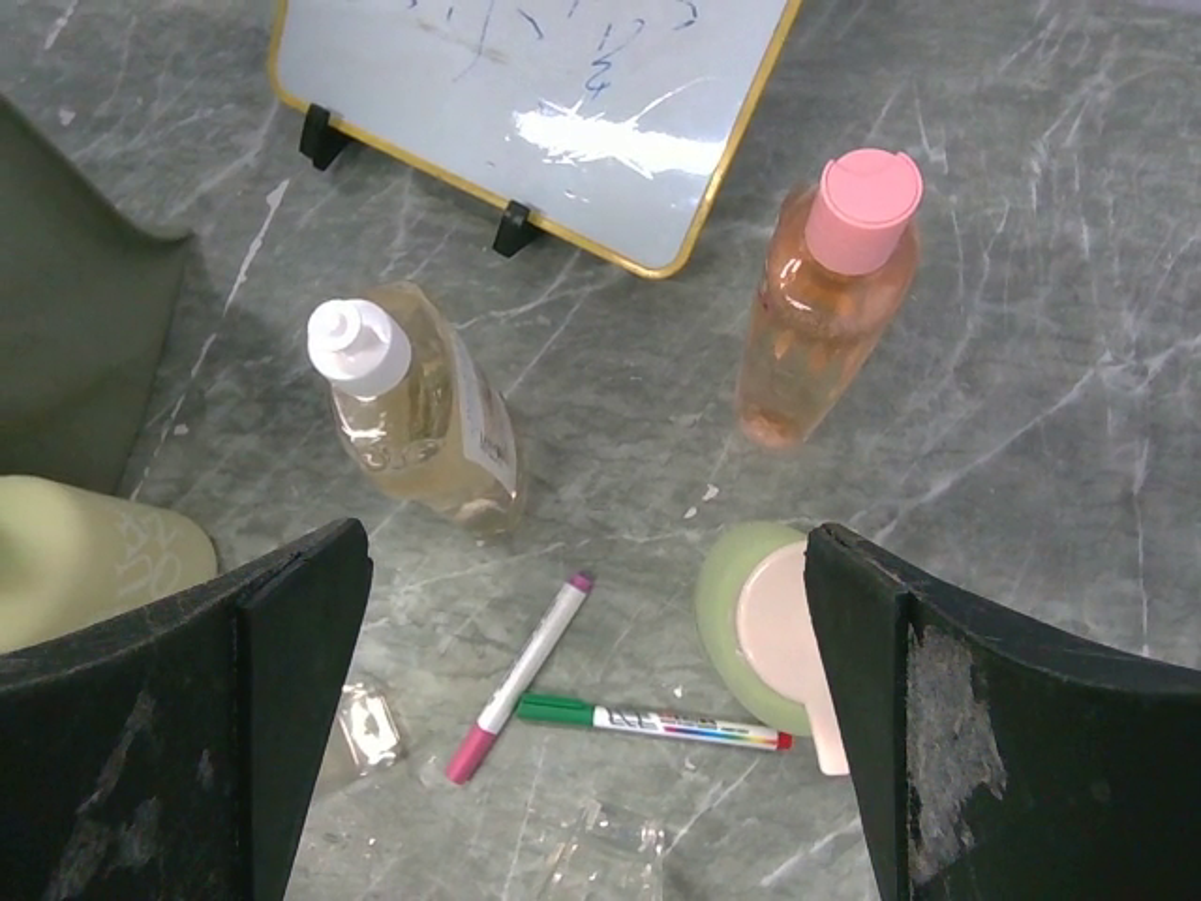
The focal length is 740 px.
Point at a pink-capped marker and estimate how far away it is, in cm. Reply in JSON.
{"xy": [477, 742], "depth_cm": 37.8}
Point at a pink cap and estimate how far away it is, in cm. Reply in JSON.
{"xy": [869, 196], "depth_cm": 22.4}
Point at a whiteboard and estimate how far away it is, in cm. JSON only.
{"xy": [597, 113], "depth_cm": 40.3}
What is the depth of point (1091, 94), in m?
0.450
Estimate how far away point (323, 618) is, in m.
0.122
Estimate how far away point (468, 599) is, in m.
0.406
